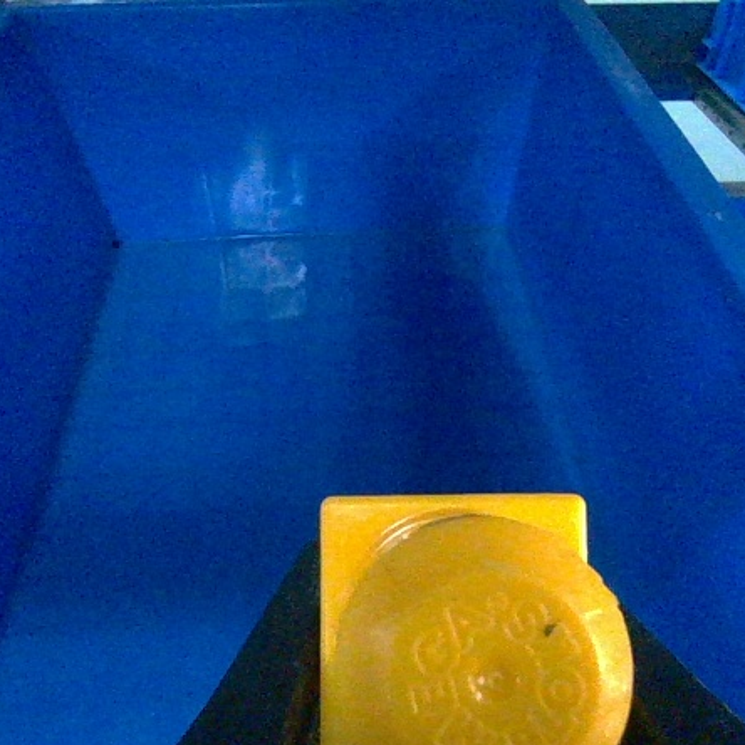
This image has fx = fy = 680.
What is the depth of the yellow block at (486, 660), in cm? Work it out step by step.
Physical size ~ 2.9 cm
Edges: (329, 660), (631, 660)
Size in the image = 631 - 329 = 302 px
Distance = focal length * physical size / size in the image = 680 * 2.9 / 302 = 6.5 cm
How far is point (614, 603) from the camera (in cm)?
6.7
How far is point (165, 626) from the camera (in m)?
0.322
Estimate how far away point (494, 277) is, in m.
0.478
